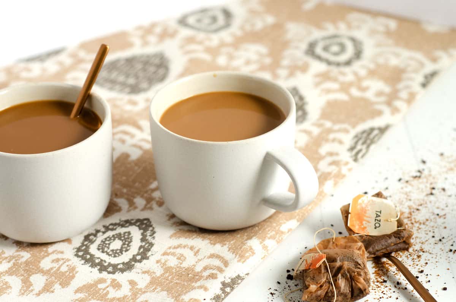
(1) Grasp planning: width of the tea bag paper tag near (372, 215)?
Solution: about 3 centimetres
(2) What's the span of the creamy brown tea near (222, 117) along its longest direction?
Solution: about 8 centimetres
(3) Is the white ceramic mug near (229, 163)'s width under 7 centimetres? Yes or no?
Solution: no
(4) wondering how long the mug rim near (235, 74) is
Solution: about 9 centimetres
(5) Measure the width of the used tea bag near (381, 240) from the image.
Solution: about 4 centimetres
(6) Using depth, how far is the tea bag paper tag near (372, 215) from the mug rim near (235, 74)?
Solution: about 13 centimetres
